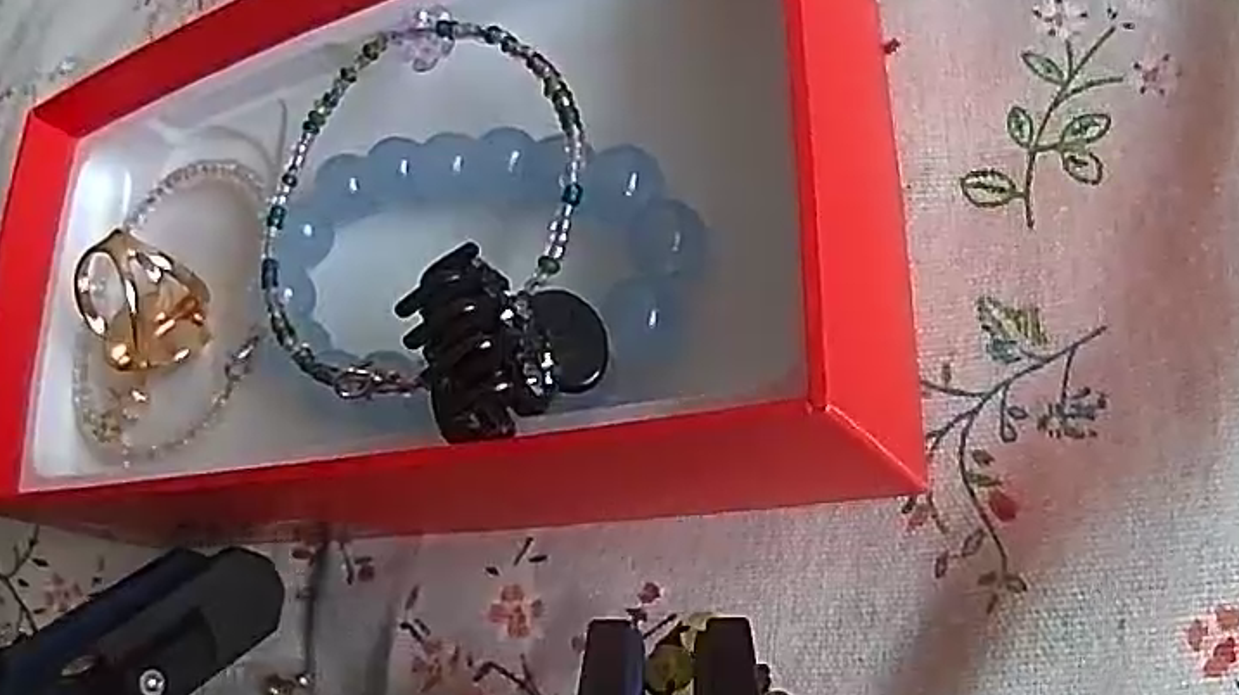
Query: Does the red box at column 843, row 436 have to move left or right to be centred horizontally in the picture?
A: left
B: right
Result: A
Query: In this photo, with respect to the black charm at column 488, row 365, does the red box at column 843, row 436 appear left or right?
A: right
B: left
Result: A
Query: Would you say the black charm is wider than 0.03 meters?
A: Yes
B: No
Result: B
